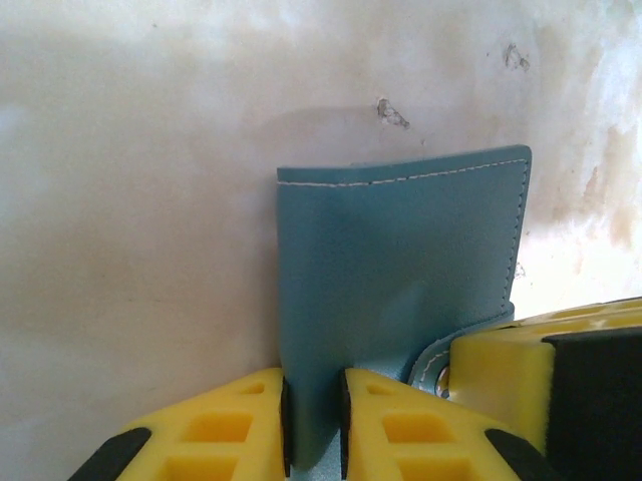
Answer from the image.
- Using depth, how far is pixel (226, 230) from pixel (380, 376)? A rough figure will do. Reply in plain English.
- The distance from pixel (226, 230) to pixel (380, 376) is 2 inches.
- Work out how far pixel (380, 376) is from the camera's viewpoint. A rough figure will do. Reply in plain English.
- Pixel (380, 376) appears at a camera distance of 3 inches.
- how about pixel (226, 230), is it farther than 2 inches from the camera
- Yes.
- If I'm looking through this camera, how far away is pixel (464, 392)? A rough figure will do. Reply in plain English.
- The distance between the lens and pixel (464, 392) is 4 inches.
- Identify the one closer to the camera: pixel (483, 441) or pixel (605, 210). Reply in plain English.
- Between pixel (605, 210) and pixel (483, 441), the nearer to the camera turns out to be pixel (483, 441).
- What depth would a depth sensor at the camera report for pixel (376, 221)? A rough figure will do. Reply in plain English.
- The estimated depth of pixel (376, 221) from the camera is 3 inches.
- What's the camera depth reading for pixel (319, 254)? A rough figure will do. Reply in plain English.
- The camera depth at pixel (319, 254) is 3 inches.
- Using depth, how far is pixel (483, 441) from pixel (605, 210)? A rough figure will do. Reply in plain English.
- The estimated distance from pixel (605, 210) to pixel (483, 441) is 6 inches.
